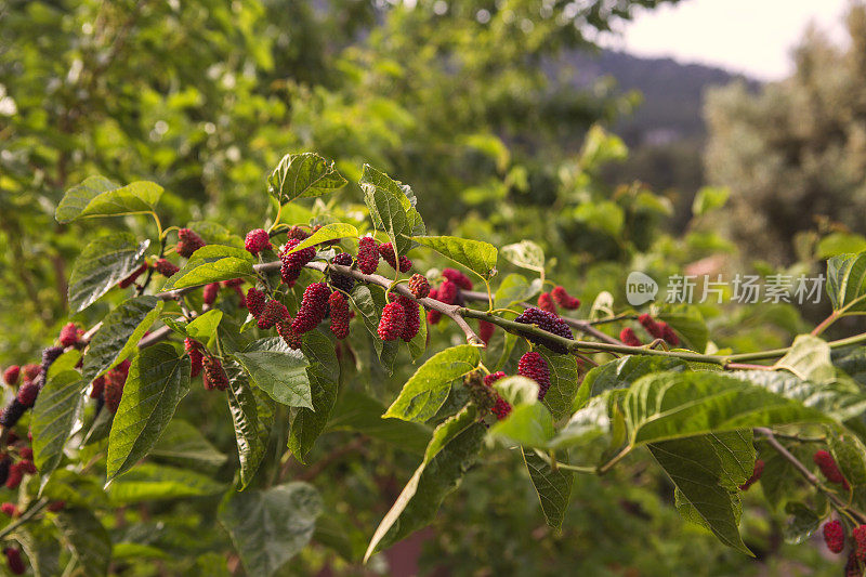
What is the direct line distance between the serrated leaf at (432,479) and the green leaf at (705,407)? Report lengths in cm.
11.6
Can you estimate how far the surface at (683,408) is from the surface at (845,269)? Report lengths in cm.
15.9
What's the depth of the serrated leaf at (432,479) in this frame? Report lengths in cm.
26.7
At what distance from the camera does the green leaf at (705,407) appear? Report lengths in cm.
23.3
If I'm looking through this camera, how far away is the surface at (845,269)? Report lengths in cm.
31.9
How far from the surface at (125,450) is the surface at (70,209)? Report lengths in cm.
17.1
